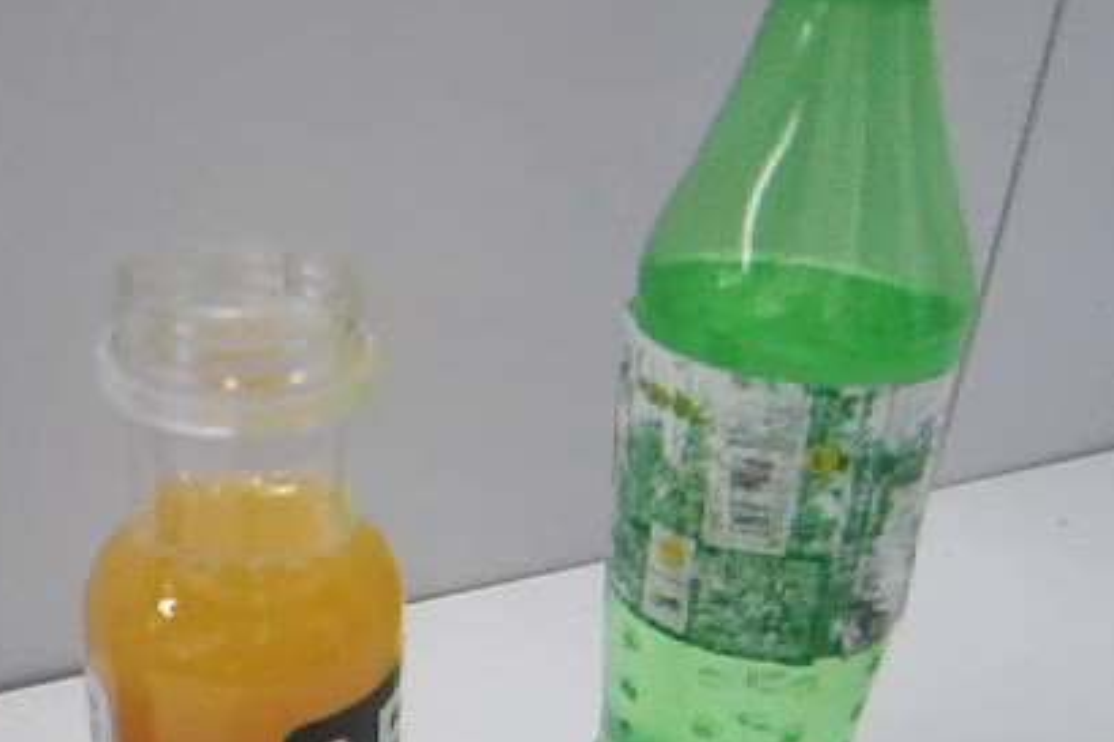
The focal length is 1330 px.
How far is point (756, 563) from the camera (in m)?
0.251
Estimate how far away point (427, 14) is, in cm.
35.6
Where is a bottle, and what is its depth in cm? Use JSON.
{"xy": [802, 311], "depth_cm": 23.3}
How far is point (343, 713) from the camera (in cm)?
20.3
